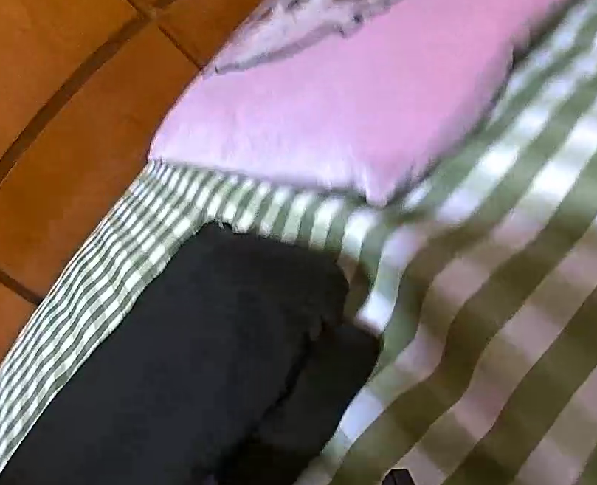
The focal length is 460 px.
1. Distance of the spot at 356,409 relative to the spot at 133,203 (centimeters)? Answer in a sentence.
From the spot at 133,203 to the spot at 356,409 it is 39.3 cm.
2. Does the spot at 133,203 fall at a range of less than 20 cm from the camera?
No.
3. Camera-to-spot at 585,264 range (centimeters)? Answer in a sentence.
Relative to the camera, the spot at 585,264 sits at a depth of 14.0 cm.
4. Say which is nearer to the lens: the spot at 9,401 or the spot at 499,308. Answer in a sentence.
When the spot at 9,401 and the spot at 499,308 are compared by distance to the camera, the closer is the spot at 499,308.
5. depth of the spot at 145,121
Report lengths in centimeters. Answer in a sentence.
The spot at 145,121 lies at roughly 55.3 cm from the camera.
